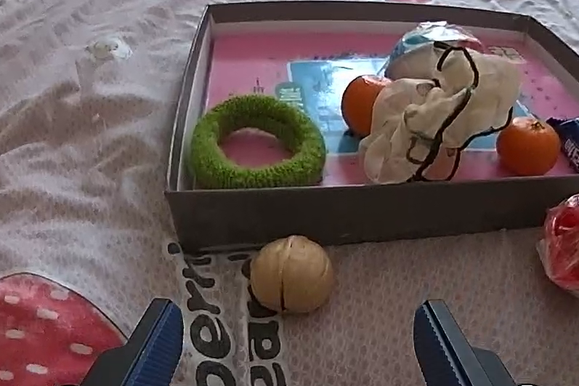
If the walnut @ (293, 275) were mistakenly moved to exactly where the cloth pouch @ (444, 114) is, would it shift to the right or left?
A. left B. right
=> B
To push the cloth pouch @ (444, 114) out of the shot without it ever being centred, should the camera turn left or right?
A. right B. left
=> B
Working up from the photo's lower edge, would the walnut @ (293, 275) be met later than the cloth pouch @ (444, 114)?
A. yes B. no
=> B
